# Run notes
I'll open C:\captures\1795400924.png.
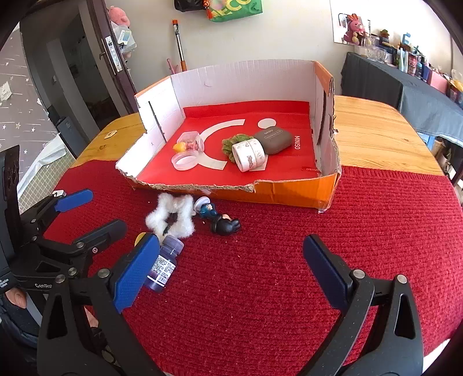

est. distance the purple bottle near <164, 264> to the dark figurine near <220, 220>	69mm
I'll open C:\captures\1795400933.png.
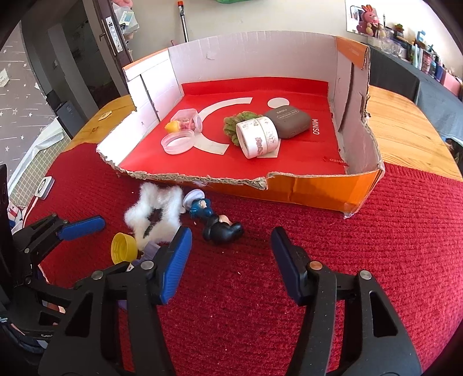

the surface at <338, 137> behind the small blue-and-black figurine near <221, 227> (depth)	53mm
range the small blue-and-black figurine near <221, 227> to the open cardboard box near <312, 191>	65mm
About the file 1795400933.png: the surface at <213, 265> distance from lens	123mm
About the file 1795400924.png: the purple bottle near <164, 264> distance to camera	144mm
